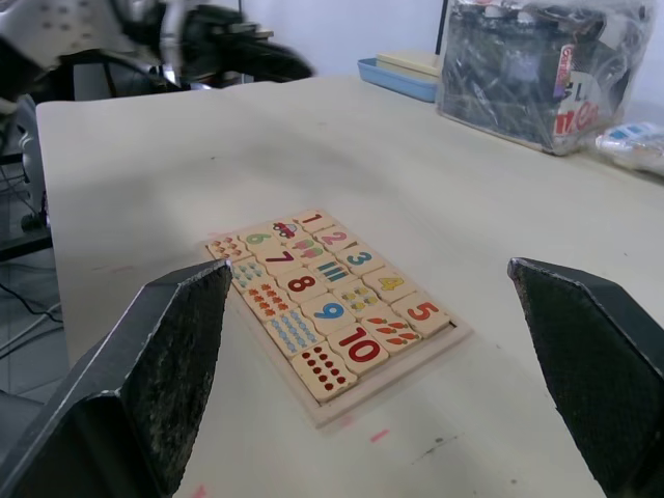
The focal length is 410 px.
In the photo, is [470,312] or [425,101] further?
[425,101]

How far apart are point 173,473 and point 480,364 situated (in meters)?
0.226

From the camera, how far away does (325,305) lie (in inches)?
11.50

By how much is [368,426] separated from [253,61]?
11.45 inches

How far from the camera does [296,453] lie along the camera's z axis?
20.7 centimetres

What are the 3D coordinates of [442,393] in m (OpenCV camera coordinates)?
(0.065, 0.086, 0.238)

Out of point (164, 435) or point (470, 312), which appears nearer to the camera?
point (164, 435)

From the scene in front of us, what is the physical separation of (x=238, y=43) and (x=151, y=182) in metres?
0.197

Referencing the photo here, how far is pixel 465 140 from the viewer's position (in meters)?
0.590

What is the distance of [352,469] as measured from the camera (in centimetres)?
20.1

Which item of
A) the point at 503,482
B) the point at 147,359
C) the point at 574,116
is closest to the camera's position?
the point at 147,359

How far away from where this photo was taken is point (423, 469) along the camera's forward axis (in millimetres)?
202

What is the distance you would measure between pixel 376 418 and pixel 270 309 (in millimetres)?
106

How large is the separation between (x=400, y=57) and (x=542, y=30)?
0.339m

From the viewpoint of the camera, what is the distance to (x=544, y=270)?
89 mm

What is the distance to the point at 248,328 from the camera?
0.275 m

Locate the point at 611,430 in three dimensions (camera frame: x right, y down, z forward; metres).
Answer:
(0.046, 0.030, 0.066)

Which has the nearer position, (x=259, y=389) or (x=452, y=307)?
(x=259, y=389)

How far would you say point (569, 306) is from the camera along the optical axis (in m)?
0.079

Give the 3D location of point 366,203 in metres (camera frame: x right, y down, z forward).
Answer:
(0.035, -0.045, 0.421)

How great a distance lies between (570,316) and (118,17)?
38.7 cm

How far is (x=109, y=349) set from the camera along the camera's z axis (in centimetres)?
6.1

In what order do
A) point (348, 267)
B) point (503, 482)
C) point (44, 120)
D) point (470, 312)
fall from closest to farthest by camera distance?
1. point (503, 482)
2. point (470, 312)
3. point (348, 267)
4. point (44, 120)
